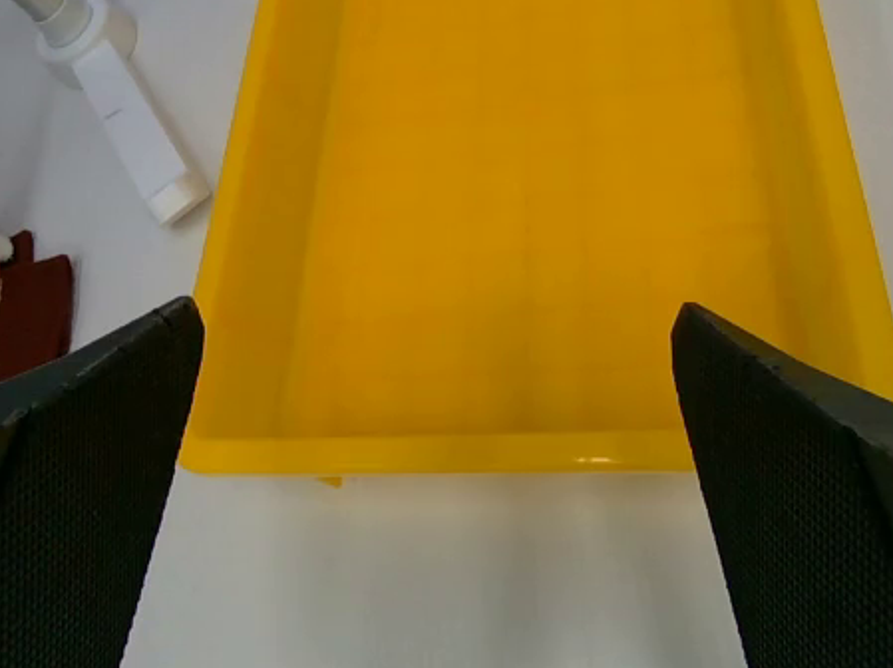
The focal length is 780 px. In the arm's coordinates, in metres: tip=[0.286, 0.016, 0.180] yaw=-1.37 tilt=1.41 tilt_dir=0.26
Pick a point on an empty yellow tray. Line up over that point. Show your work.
Empty yellow tray: pixel (545, 124)
Where the gripper would land: (556, 453)
Gap right in the picture ≈ -0.006 m
Gap up in the picture ≈ 0.167 m
Picture right, in the arm's axes = (cos(yaw), sin(yaw)) = (cos(-1.37), sin(-1.37)) = (0.199, -0.980)
Picture up, in the arm's axes = (-sin(yaw), cos(yaw)) = (0.980, 0.199)
Move = gap right × picture right + gap up × picture up = -0.006 × (0.199, -0.980) + 0.167 × (0.980, 0.199) = (0.162, 0.039) m
Target = tip + move = (0.286, 0.016) + (0.162, 0.039) = (0.448, 0.055) m
Length of the move = √(0.162² + 0.039²) = 0.167 m
Already lined up (within 0.02 m)? 0.167 ≥ 0.02, so no
